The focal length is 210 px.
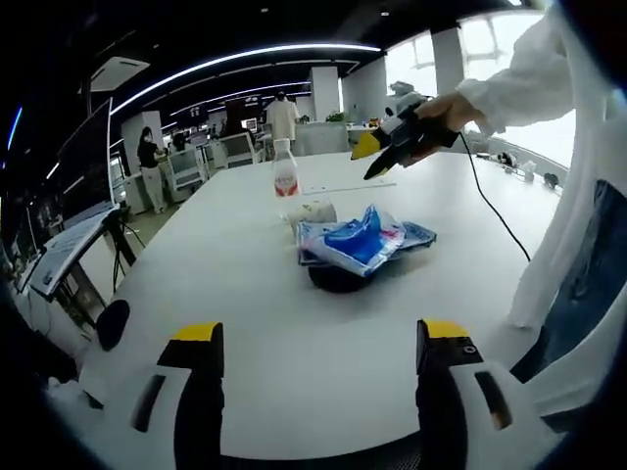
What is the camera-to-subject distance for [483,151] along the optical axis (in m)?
1.810

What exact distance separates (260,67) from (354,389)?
6.059m

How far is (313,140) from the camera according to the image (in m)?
1.655

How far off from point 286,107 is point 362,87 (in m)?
3.579

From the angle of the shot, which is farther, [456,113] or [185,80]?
[185,80]

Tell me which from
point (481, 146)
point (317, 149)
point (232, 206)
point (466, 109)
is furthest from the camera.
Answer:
point (481, 146)

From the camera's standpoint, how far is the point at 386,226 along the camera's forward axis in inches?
12.26

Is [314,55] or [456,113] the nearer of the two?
[456,113]

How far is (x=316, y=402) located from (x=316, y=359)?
0.162 ft

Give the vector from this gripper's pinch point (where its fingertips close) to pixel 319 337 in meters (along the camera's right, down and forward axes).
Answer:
(0.002, 0.066, 0.086)

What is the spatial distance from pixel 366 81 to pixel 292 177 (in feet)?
18.648

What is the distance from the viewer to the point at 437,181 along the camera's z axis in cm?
62.6

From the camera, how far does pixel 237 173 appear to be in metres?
0.920

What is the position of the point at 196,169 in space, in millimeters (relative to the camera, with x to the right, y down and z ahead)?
(-1740, -888, 2435)

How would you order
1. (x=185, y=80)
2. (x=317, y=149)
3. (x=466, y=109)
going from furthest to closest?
1. (x=185, y=80)
2. (x=317, y=149)
3. (x=466, y=109)

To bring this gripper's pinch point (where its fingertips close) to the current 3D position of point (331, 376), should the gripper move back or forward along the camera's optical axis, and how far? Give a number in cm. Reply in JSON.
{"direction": "forward", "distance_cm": 4.4}

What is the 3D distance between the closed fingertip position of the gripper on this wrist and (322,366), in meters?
0.101

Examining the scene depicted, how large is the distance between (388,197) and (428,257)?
25.5 centimetres

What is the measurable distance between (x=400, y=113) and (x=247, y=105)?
3.494 m

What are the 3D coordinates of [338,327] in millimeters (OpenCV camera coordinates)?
(21, 108, 219)

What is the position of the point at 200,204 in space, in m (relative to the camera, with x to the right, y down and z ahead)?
(-0.407, -0.098, 0.613)

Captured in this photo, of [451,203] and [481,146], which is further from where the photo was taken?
[481,146]

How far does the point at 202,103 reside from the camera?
2.521m

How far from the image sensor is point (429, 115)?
0.256m

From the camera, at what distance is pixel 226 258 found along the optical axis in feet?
1.146

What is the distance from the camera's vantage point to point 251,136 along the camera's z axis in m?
2.434

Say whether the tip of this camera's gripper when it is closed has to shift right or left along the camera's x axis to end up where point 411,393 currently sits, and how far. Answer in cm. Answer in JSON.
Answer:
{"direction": "right", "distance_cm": 9.0}
